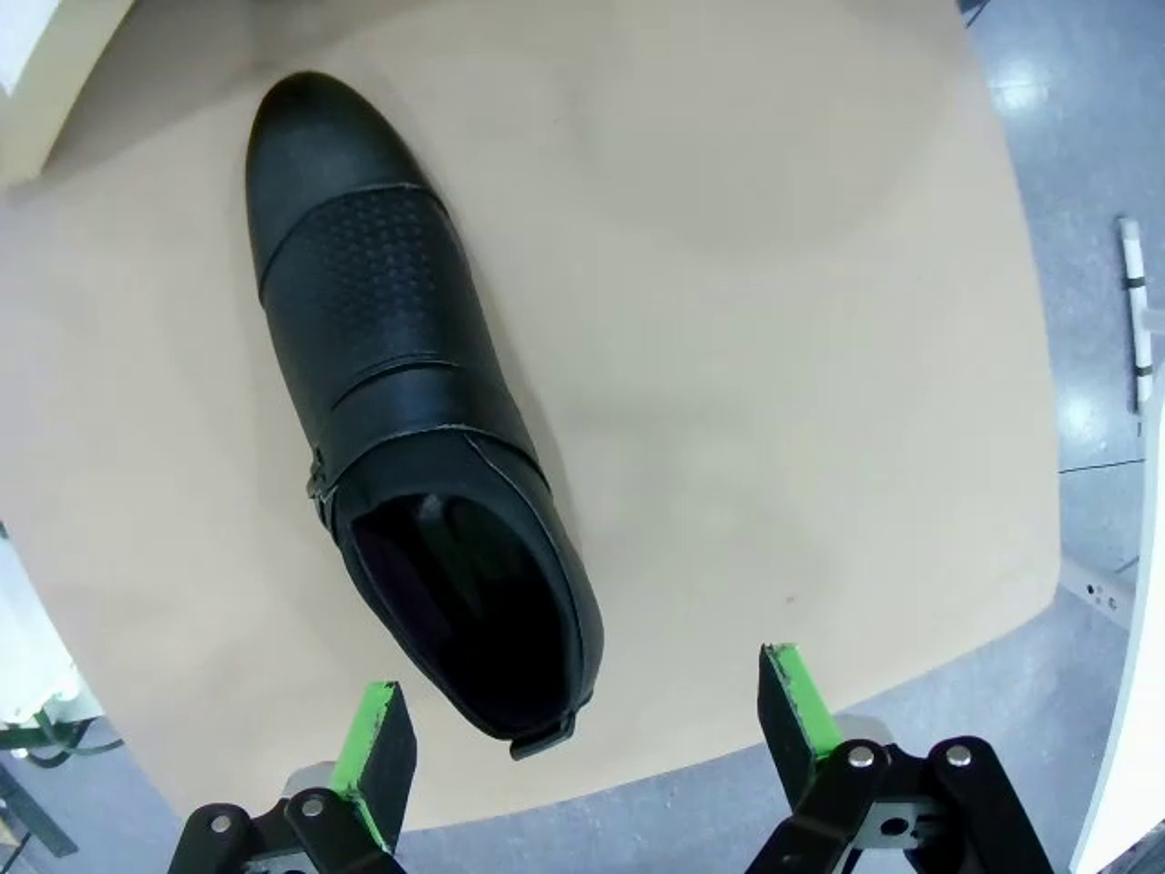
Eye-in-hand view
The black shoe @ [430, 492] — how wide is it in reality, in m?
Maybe 0.068 metres.
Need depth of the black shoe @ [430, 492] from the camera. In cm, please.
Its depth is about 18.6 centimetres.
